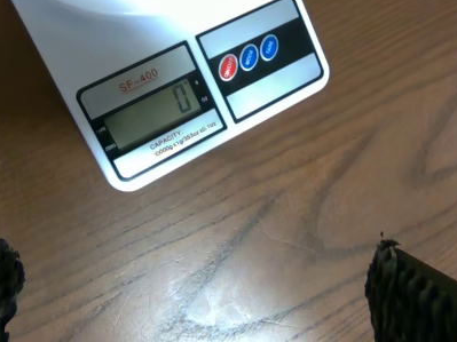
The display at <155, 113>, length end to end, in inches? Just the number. 2.0
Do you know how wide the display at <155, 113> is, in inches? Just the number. 0.8
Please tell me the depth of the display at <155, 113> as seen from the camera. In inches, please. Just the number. 8.1
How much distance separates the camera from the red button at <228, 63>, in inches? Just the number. 8.5
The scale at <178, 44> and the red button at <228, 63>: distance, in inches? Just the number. 1.2
